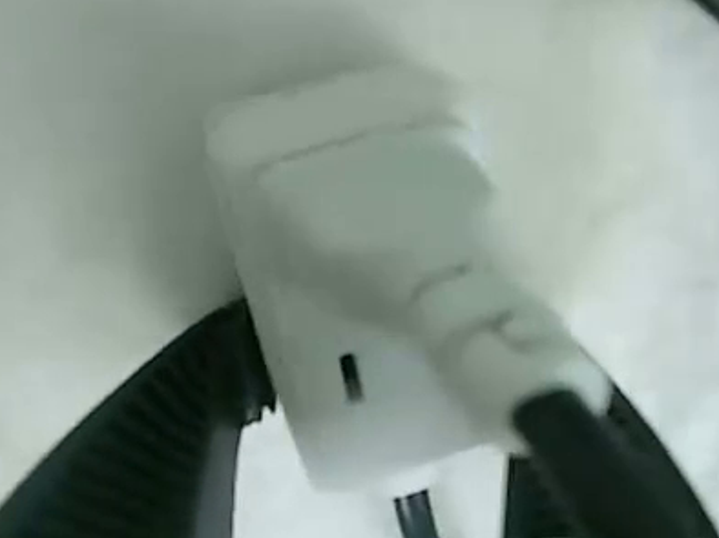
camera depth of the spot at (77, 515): 88 mm
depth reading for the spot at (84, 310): 109 mm
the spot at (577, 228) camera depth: 108 mm
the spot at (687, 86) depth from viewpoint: 101 mm
